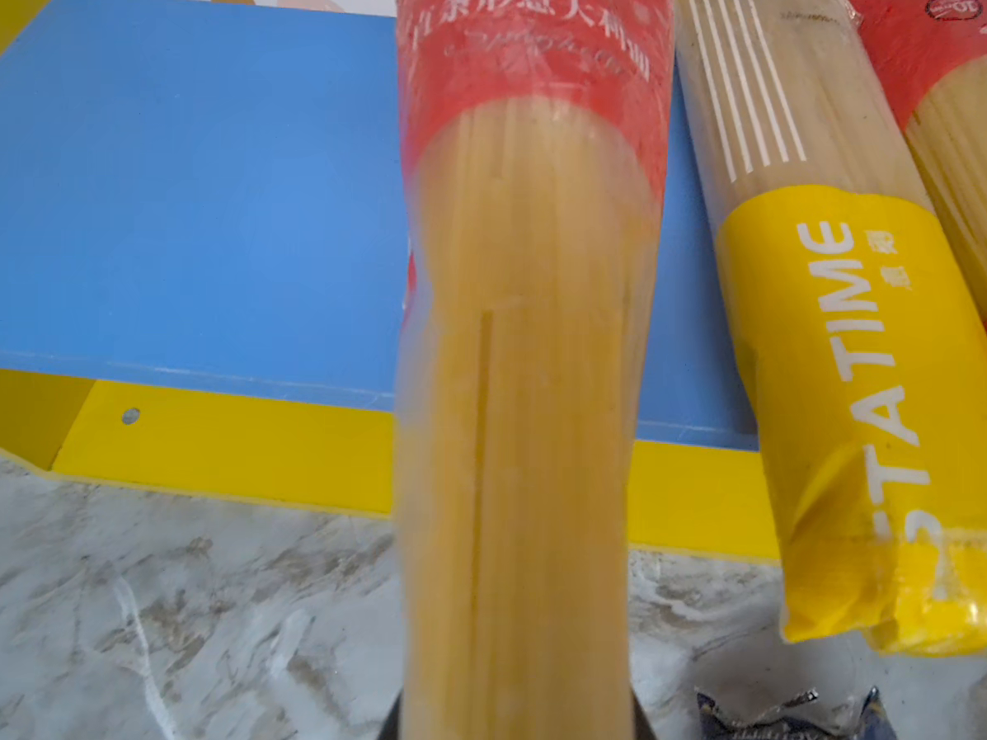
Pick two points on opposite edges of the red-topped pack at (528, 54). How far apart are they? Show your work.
True size: about 6.4 cm
Edge pixels: (399, 44), (671, 67)
Size in pixels = sqrt((671 - 399)^2 + (67 - 44)^2) = 273 px
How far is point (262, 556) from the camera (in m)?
0.299
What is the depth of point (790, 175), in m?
0.180
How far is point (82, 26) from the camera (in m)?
0.274
